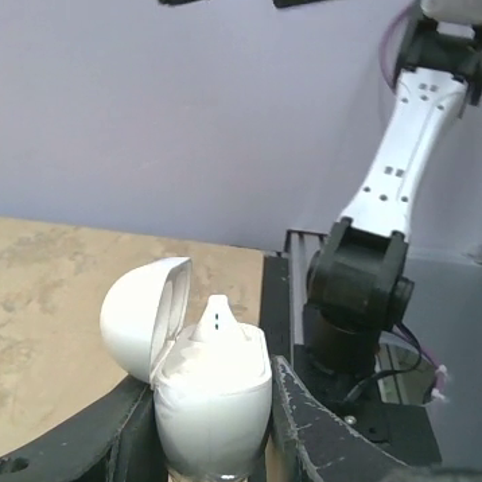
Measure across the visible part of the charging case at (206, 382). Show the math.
True size ≈ 4.9 cm
Edge pixels: (146, 266), (251, 468)
Size in the image = √((251 − 146)² + (468 − 266)²) = 228 px
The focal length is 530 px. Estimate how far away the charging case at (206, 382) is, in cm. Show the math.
Distance = focal length × true size / size in the image = 530 × 4.9 / 228 = 11.4 cm
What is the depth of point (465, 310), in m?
0.647
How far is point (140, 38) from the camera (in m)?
0.650
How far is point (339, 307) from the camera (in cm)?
44.1
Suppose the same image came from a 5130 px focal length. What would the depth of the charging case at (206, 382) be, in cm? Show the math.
Distance = focal length × true size / size in the image = 5130 × 4.9 / 228 = 110.3 cm
